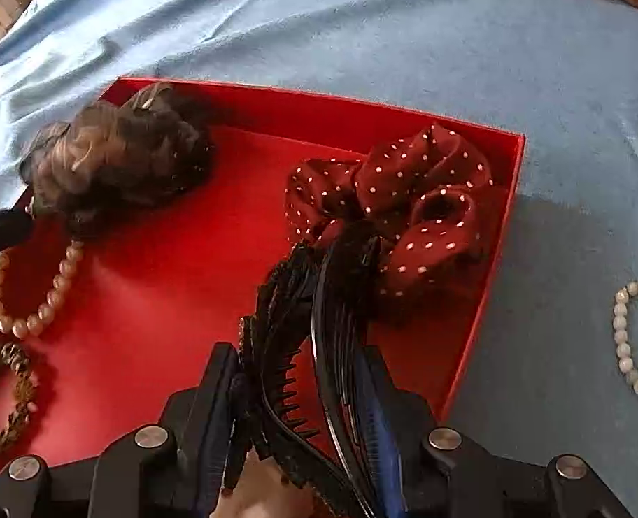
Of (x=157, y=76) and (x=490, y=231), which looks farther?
(x=157, y=76)

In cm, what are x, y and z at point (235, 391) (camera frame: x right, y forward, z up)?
(-2.1, 10.4, -3.4)

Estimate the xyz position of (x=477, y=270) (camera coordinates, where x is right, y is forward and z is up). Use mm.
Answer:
(52, 134, -4)

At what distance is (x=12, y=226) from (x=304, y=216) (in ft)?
0.473

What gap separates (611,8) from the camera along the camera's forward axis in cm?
22.9

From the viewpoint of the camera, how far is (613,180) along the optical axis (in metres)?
0.166

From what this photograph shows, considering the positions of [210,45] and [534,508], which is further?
[210,45]

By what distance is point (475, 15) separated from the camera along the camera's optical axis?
0.806ft

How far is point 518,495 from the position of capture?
68 mm

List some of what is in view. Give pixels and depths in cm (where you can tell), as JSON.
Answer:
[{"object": "pearl strand", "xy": [35, 300]}, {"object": "red tray", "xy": [175, 293], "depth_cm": 18.4}, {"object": "grey scrunchie", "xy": [119, 160], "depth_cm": 16.4}, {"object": "leopard-print band", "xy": [0, 398]}, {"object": "red dotted scrunchie", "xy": [413, 195], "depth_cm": 14.7}]

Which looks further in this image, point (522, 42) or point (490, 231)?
point (522, 42)

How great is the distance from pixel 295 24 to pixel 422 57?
9.9 centimetres

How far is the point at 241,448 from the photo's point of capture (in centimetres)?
11.2

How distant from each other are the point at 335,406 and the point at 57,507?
0.067 meters

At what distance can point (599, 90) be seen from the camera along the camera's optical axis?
0.633 ft

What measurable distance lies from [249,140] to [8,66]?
44.1 centimetres

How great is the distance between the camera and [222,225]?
0.646 ft

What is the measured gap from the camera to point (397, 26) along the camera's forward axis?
0.827ft
